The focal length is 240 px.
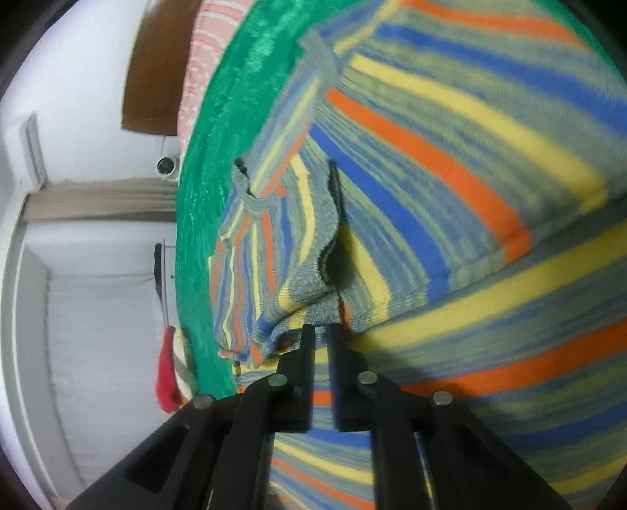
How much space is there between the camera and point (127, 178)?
1618 mm

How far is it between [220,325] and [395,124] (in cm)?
26.2

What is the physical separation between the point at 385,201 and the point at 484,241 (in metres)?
0.044

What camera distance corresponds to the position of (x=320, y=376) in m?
0.126

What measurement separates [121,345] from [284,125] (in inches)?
103.72

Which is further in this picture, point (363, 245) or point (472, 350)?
point (363, 245)

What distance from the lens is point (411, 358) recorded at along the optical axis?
84mm

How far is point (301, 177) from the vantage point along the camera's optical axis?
137mm

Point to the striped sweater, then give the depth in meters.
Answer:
[450,164], 0.067 meters

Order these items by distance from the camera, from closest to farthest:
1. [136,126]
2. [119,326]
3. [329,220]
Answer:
1. [329,220]
2. [136,126]
3. [119,326]

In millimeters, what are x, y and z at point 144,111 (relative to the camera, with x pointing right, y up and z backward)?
(-1157, 1072, -1060)

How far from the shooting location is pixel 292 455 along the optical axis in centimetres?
14.4

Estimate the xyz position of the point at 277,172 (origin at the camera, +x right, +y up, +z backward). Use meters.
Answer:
(-0.028, 0.070, -0.165)

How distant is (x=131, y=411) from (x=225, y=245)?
2.556m

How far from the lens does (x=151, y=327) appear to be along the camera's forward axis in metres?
2.042

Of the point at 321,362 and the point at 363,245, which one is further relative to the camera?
the point at 321,362

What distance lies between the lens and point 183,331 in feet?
2.173

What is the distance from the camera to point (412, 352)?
84mm
